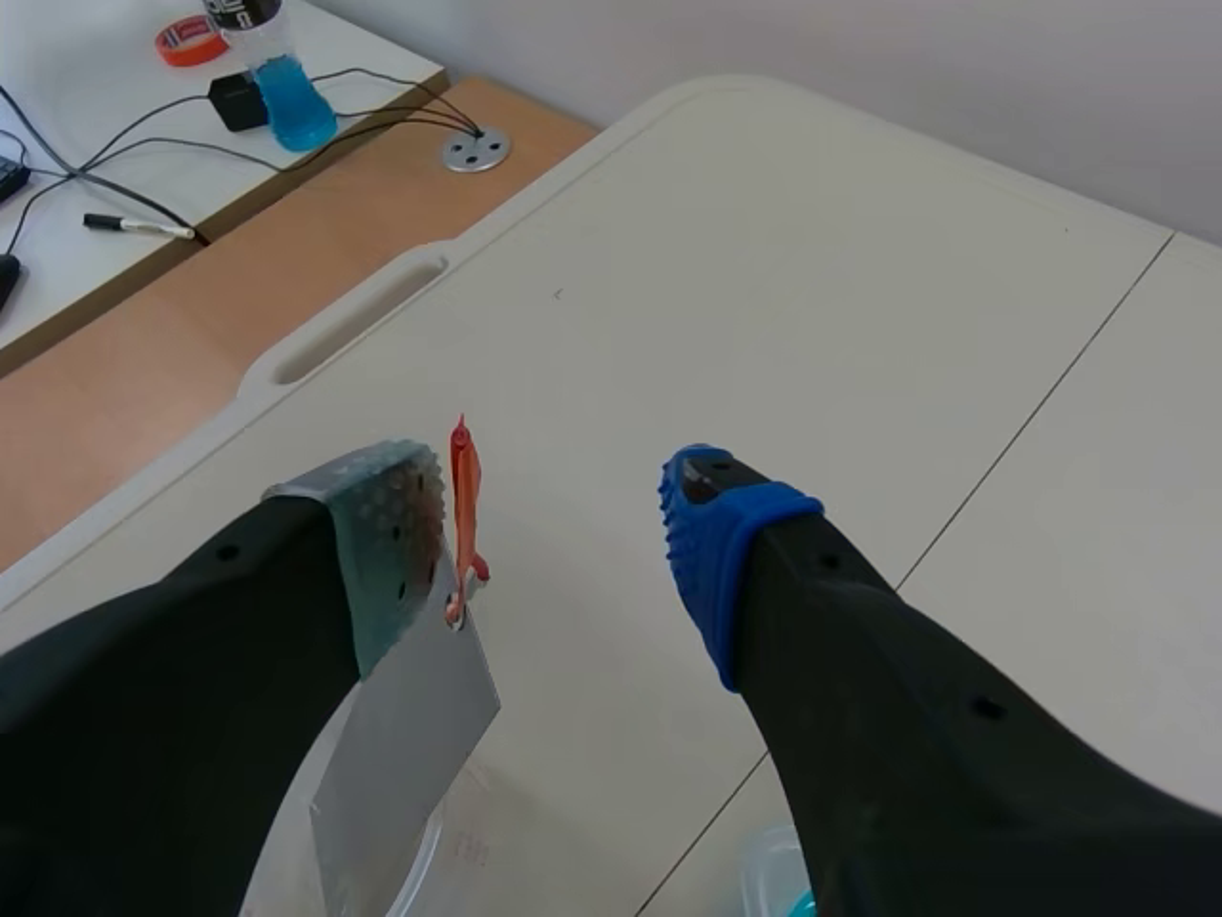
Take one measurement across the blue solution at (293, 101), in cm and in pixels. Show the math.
Real size ~ 5.5 cm
Edge pixels: (269, 115), (315, 91)
Apparent size = sqrt((315 - 269)**2 + (115 - 91)**2) = 52 px
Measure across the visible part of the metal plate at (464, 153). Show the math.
Real size ~ 7.4 cm
Edge pixels: (441, 156), (511, 143)
Apparent size = sqrt((511 - 441)**2 + (156 - 143)**2) = 71 px
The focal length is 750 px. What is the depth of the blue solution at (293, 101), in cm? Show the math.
Depth = focal length * real size / apparent size = 750 * 5.5 / 52 = 79.3 cm
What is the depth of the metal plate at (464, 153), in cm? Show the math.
Depth = focal length * real size / apparent size = 750 * 7.4 / 71 = 78.2 cm
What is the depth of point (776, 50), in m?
0.57
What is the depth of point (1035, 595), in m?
0.26
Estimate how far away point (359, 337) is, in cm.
35.5
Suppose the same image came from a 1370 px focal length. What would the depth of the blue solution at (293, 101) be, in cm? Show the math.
Depth = focal length * real size / apparent size = 1370 * 5.5 / 52 = 144.9 cm
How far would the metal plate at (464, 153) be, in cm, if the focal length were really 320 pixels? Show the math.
Depth = focal length * real size / apparent size = 320 * 7.4 / 71 = 33.4 cm
